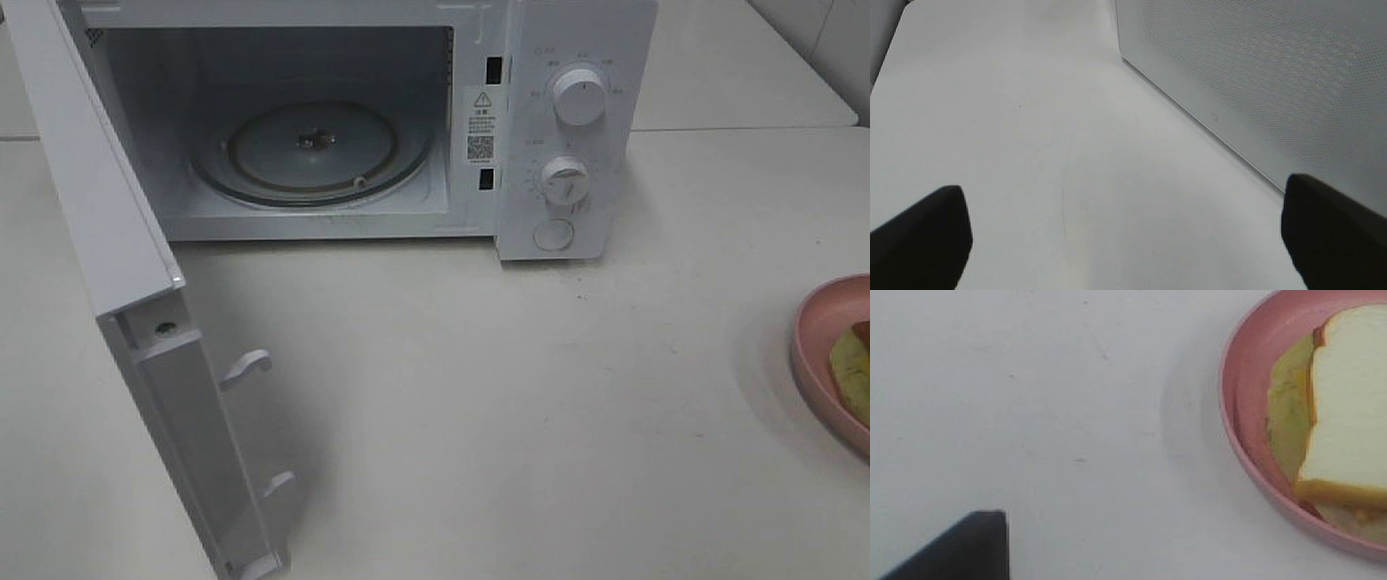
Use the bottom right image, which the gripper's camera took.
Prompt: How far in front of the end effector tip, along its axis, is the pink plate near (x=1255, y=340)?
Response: 0.33 m.

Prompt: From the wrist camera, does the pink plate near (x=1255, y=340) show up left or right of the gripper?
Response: Pretty sure it's right.

